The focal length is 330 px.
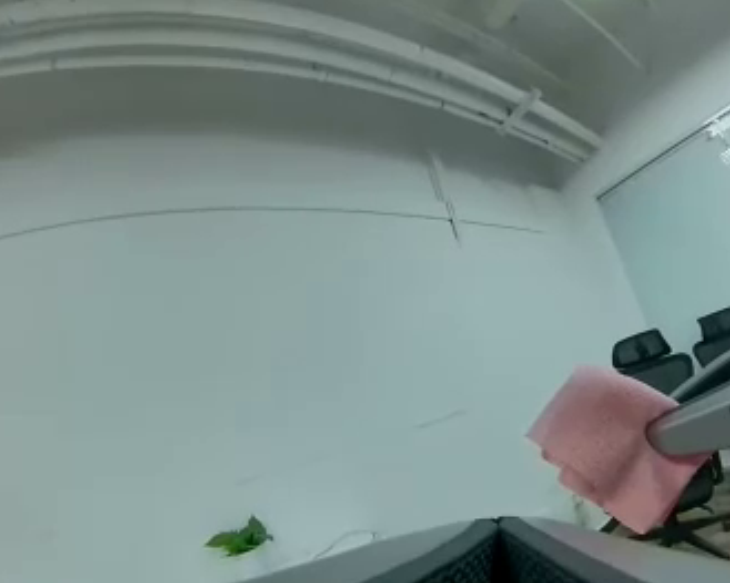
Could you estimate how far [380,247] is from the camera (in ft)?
5.700

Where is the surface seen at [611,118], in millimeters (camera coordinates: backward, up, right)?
(-2174, 1546, 1842)

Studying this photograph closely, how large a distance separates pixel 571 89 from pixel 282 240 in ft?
9.223

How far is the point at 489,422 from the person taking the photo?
1457 millimetres

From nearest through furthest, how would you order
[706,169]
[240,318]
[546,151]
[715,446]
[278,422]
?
[715,446] → [278,422] → [240,318] → [706,169] → [546,151]

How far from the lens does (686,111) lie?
1.595 meters

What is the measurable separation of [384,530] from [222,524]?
0.591 m

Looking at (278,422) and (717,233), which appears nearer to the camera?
(278,422)

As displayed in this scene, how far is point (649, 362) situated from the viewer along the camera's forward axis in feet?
4.562

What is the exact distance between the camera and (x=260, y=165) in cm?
175.1

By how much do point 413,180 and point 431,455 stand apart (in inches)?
61.82

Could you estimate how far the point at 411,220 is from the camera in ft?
6.209

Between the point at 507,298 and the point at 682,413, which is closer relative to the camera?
the point at 682,413

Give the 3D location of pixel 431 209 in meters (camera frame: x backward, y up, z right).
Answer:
(-1.989, 0.493, 0.372)

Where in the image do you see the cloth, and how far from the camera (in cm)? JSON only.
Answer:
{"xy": [615, 442], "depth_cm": 15.2}

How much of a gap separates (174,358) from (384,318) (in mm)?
865

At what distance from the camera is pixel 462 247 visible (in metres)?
1.937

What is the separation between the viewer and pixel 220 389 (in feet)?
4.032
